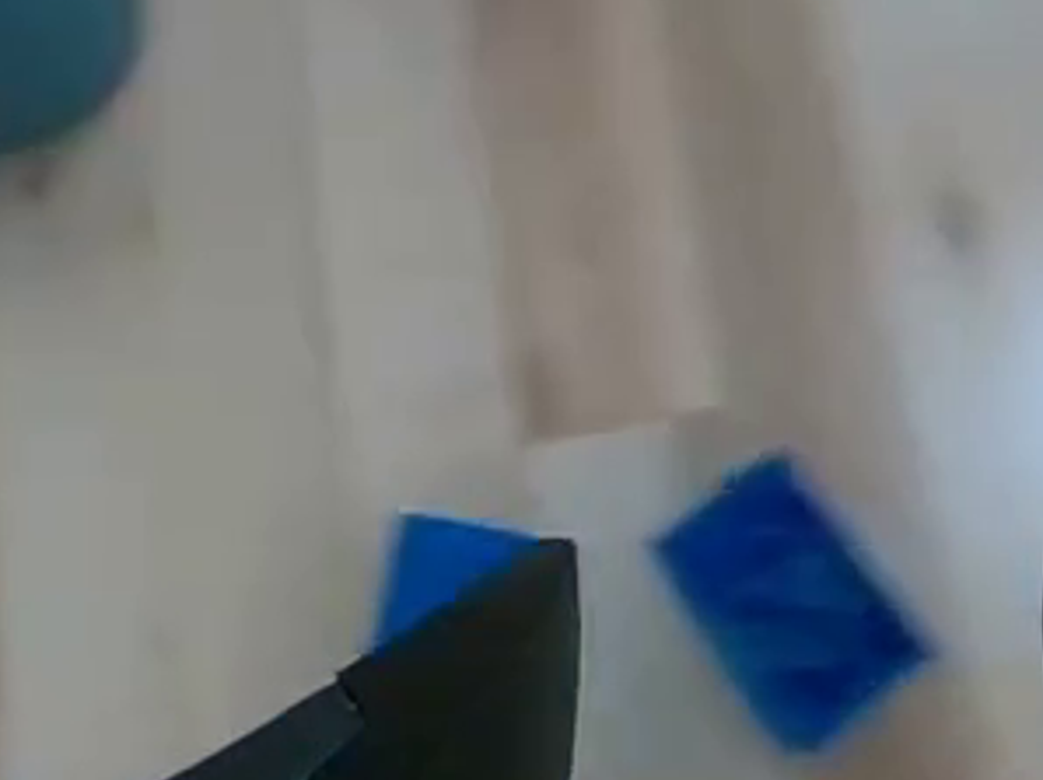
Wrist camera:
Edge to edge, how wide is the blue block in m? Leave out the unit.
Answer:
0.032
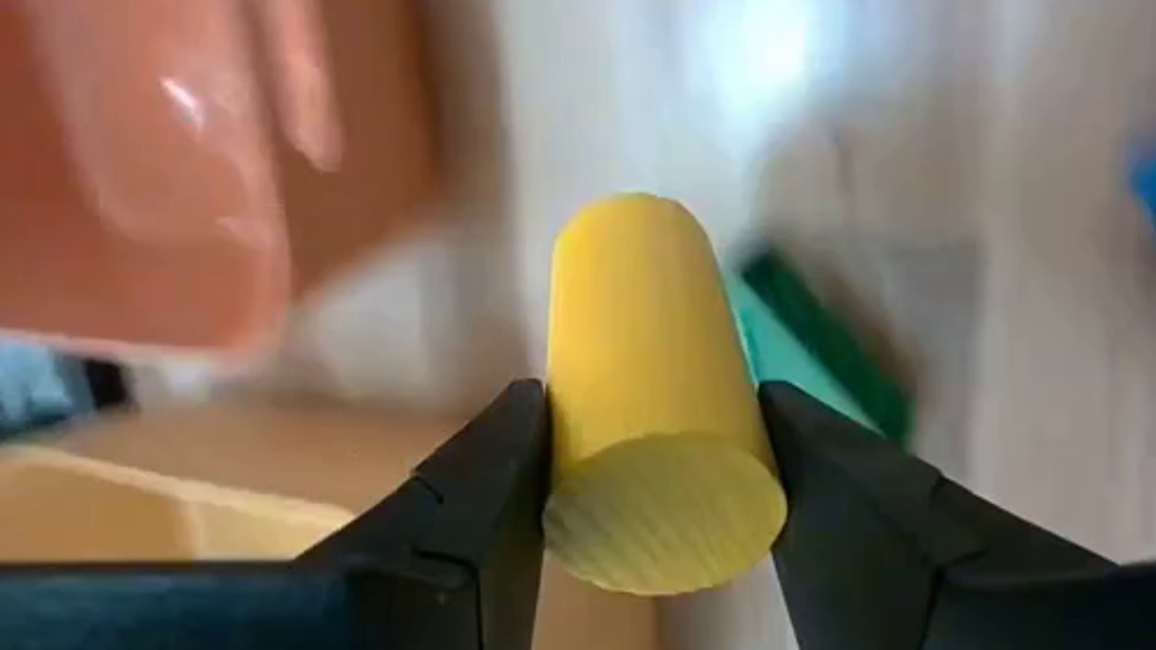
Edge to edge, how wide is the yellow cylinder block near (637, 337) in m? Leave out the unit.
Answer:
0.026
